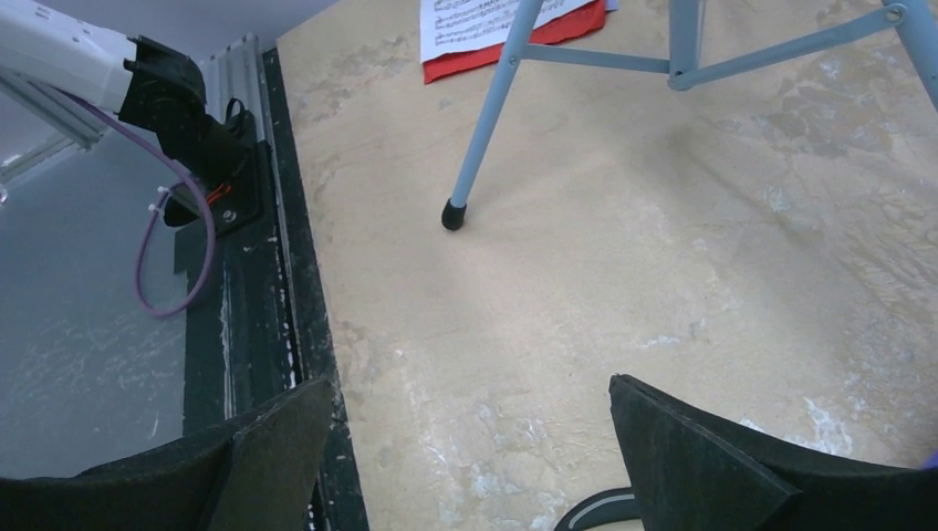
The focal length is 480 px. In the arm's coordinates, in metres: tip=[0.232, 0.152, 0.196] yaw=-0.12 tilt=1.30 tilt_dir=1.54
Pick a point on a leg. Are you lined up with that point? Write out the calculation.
Leg: pixel (512, 55)
Going straight down, the gripper lands at: (571, 478)
Offset right in the picture: about 0.012 m, ignoring height (the point only appears left of the landing spot because of the viewpoint)
Offset up in the picture: about 0.235 m
Picture right, in the arm's axes = (cos(yaw), sin(yaw)) = (cos(-0.12), sin(-0.12)) = (0.993, -0.120)
Picture up, in the arm's axes = (-sin(yaw), cos(yaw)) = (0.120, 0.993)
Move = offset right * picture right + offset up * picture up = 0.012 * (0.993, -0.120) + 0.235 * (0.120, 0.993) = (0.040, 0.232) m
Target = tip + move = (0.232, 0.152) + (0.040, 0.232) = (0.272, 0.384) m
Length of the move = sqrt(0.040^2 + 0.232^2) = 0.235 m
Lined up (within 0.02 m)? 0.235 >= 0.02, so no
